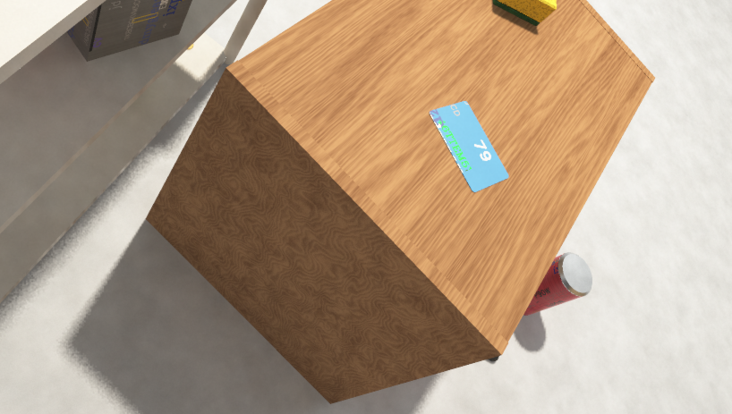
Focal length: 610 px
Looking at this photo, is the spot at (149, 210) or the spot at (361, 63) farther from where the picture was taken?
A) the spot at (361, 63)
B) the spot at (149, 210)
B) the spot at (149, 210)

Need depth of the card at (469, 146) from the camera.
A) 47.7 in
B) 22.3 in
B) 22.3 in

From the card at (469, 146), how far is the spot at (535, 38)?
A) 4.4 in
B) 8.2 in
B) 8.2 in

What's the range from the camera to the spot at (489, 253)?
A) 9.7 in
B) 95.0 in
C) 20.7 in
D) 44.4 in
C) 20.7 in

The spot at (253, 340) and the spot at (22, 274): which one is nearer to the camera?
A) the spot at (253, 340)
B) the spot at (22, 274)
B) the spot at (22, 274)

